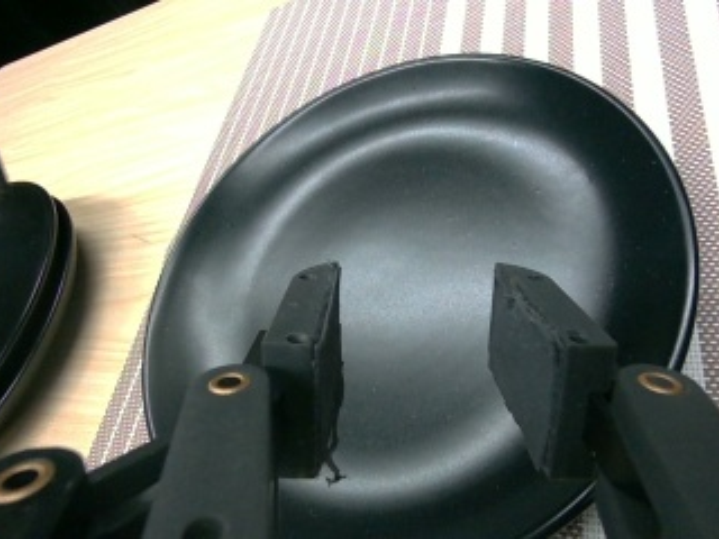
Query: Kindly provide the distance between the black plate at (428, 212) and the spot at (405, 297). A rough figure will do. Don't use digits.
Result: Four centimetres.
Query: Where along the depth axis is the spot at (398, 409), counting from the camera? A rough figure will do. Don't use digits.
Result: Eighteen centimetres.
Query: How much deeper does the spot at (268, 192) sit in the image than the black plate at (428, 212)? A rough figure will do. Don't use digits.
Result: Four centimetres.
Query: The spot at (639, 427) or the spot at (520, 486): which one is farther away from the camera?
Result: The spot at (520, 486).
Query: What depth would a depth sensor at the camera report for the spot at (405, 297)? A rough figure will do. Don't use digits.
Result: Twenty centimetres.
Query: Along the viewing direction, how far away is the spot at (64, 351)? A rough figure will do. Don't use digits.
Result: Twenty-nine centimetres.
